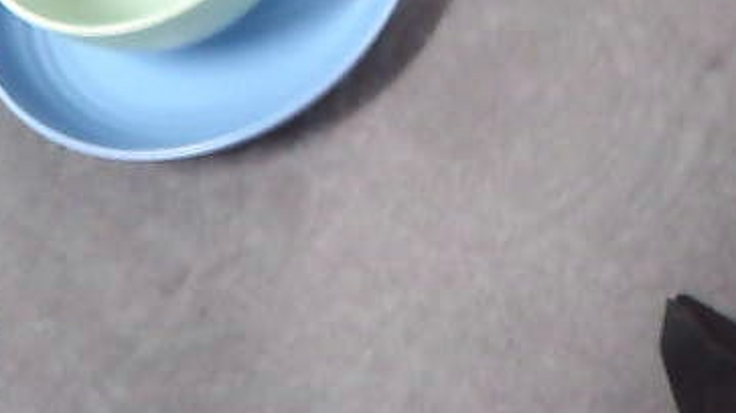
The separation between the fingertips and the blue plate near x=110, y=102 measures 0.268 metres.
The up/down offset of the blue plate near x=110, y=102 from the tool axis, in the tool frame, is 0.061 metres down.
